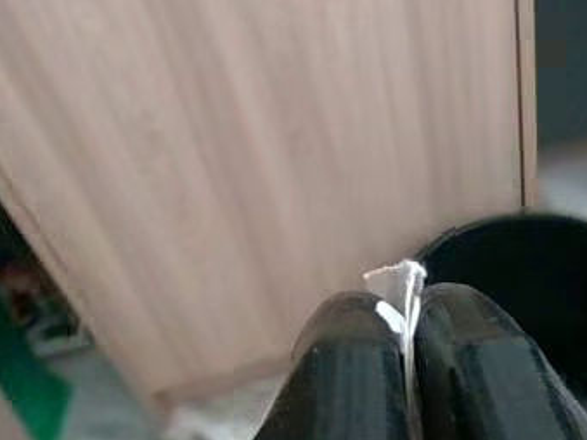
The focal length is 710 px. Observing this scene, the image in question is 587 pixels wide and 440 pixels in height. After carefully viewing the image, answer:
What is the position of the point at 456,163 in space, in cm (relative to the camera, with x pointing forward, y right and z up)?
(78.7, 18.4, 6.4)

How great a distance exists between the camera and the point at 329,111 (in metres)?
0.731

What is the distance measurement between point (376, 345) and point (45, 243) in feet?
2.568

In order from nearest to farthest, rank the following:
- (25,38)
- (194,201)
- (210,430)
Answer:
(25,38) < (194,201) < (210,430)

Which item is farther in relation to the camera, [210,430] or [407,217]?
[210,430]

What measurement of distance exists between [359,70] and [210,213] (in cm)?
23.2

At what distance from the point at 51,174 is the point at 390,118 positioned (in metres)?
0.355

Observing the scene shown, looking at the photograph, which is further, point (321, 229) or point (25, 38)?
point (321, 229)

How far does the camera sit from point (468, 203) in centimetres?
82.5

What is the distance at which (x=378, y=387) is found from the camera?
0.218 ft

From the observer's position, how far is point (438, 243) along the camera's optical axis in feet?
2.622

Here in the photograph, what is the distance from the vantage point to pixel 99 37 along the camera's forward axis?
66.2 centimetres

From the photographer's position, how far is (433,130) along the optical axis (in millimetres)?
758

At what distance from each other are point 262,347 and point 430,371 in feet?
2.904

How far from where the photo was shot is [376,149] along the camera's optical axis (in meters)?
0.765

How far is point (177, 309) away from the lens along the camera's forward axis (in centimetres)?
88.5

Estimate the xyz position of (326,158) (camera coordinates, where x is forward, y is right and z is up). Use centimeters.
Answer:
(76.6, 3.7, 6.6)
